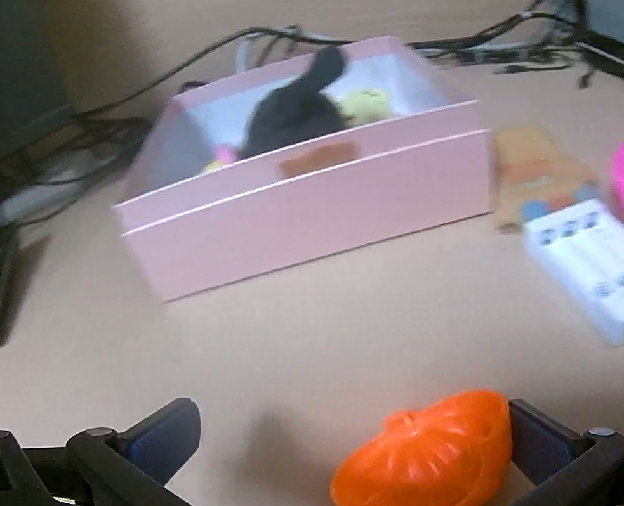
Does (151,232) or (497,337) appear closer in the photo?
(497,337)

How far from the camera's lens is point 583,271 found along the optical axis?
189 millimetres

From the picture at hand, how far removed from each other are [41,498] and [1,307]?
29.8cm

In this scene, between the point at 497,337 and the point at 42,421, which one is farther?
the point at 42,421

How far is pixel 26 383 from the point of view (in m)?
0.24

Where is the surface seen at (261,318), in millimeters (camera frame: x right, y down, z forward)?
(-25, 32, 234)

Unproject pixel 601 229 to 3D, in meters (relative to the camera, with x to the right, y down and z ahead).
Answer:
(0.146, -0.014, 0.209)

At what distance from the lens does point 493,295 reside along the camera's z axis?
0.20 metres

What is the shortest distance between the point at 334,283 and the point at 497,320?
8.5cm

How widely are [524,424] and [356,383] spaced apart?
8.5 centimetres

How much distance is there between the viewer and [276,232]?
9.70 inches

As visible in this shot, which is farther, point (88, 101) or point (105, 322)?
point (88, 101)

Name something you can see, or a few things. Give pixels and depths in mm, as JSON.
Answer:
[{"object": "orange plastic toy", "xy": [430, 466], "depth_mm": 117}]

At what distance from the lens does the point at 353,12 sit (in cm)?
45.6

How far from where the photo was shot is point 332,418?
0.18 metres

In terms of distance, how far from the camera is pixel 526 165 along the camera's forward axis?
0.26 meters

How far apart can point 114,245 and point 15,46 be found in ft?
0.66

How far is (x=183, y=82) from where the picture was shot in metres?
0.47
